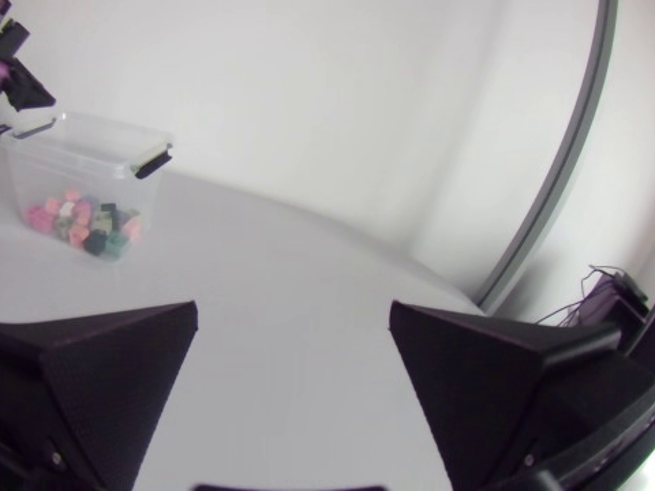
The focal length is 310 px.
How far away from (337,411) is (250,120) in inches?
25.12

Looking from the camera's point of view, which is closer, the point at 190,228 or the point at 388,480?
the point at 388,480

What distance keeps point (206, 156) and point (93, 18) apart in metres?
0.546

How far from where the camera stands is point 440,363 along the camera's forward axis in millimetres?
81

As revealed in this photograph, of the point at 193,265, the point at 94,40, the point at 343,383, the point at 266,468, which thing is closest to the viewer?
the point at 266,468

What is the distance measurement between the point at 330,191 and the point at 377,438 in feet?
1.957

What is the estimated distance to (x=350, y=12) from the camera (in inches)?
21.87

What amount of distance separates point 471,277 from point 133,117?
1.129 metres

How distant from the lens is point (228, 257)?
1.737 ft

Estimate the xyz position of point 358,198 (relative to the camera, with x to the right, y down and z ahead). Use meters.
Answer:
(0.081, -0.122, 0.802)

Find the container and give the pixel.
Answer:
[97,150]

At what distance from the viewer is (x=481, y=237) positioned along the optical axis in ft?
2.892

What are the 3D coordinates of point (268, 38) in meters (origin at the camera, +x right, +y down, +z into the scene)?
(-0.125, -0.467, 0.581)

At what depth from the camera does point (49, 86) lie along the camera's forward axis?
0.551 meters

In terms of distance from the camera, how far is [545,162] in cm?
75.3

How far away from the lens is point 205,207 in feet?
2.102

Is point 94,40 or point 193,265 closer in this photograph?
point 193,265

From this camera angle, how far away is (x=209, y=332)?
1.263 feet
